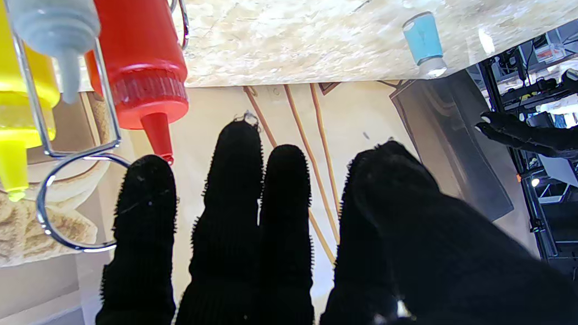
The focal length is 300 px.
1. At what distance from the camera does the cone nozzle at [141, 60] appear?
13.6 cm
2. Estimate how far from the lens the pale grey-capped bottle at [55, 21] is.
7.8 cm
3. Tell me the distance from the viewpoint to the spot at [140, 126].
15.4 cm
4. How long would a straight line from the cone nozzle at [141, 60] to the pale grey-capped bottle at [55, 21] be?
5.9 cm
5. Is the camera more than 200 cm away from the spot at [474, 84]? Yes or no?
no
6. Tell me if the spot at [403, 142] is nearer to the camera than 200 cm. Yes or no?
yes
